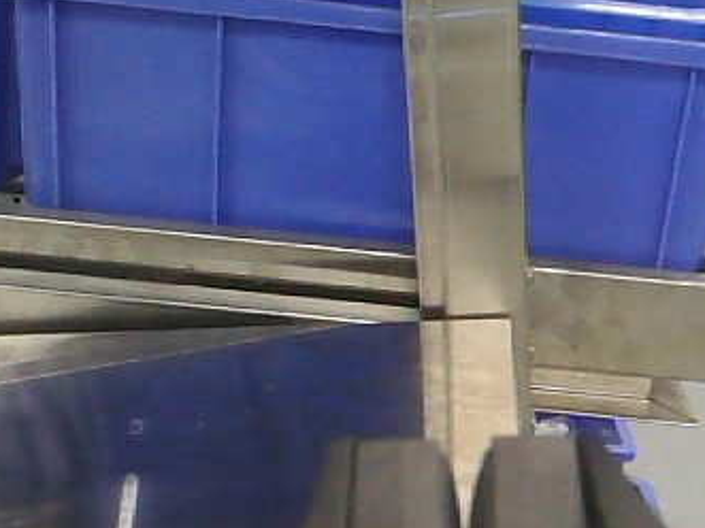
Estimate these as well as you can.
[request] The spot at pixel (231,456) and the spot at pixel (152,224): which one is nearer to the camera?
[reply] spot at pixel (231,456)
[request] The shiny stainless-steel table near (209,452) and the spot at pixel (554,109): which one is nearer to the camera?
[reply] shiny stainless-steel table near (209,452)
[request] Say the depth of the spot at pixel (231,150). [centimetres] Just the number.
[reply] 67.1
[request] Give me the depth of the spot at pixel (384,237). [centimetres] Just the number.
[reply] 67.9
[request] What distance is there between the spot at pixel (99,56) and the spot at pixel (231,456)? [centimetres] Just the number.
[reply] 28.9
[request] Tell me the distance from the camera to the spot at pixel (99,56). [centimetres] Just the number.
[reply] 65.9
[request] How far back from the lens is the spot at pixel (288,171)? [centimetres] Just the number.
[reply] 67.2
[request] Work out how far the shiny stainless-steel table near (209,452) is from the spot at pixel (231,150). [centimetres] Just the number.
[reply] 23.5
